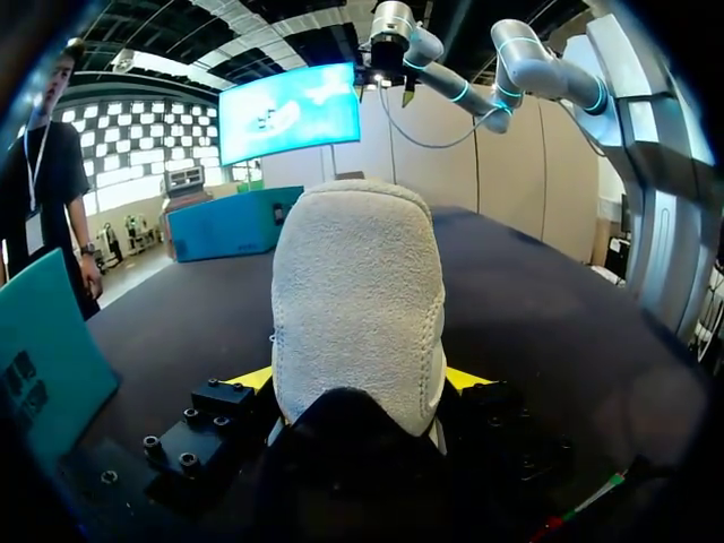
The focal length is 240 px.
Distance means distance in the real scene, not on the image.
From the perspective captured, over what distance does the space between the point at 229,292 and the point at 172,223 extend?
38.0cm

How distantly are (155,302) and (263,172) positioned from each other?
8.919 feet

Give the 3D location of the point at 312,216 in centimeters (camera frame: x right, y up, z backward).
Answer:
(-1.7, 2.1, -8.2)

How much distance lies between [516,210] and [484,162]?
590 millimetres

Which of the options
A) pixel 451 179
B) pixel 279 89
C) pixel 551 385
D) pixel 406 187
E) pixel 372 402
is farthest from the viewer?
pixel 406 187

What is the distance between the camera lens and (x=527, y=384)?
0.12 meters

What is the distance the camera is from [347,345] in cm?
7.8

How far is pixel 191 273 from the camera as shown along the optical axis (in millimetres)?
420

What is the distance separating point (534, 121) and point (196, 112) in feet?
25.27

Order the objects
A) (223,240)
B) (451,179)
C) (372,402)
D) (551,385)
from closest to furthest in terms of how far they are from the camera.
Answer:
1. (372,402)
2. (551,385)
3. (223,240)
4. (451,179)

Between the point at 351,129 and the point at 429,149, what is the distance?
0.94 metres

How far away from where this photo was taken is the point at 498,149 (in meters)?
1.78

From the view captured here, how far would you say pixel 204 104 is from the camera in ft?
14.76

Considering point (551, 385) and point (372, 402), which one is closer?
point (372, 402)

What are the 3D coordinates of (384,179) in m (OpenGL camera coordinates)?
(0.234, 0.960, -2.212)

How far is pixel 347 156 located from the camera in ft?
7.23

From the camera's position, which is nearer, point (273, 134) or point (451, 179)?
point (273, 134)

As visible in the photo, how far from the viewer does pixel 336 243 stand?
3.15 inches

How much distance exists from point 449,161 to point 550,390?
2.29 m

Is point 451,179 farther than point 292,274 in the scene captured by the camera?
Yes

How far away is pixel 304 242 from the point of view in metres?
0.08

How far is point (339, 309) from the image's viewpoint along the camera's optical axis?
8.0 cm

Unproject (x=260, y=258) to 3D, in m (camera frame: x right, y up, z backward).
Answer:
(-0.205, 0.038, -0.464)
